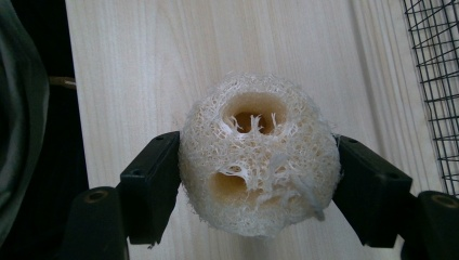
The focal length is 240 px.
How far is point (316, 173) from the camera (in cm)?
7.9
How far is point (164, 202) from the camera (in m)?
0.08
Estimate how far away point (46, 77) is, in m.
0.27
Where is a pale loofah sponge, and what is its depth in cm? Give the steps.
Location: (259, 157)
Edge pixels: (259, 76), (259, 235)
Span in pixels = 235 - 76 = 159 px
True span ≈ 5.5 cm
Distance = focal length × true span / span in pixels = 240 × 5.5 / 159 = 8.3 cm
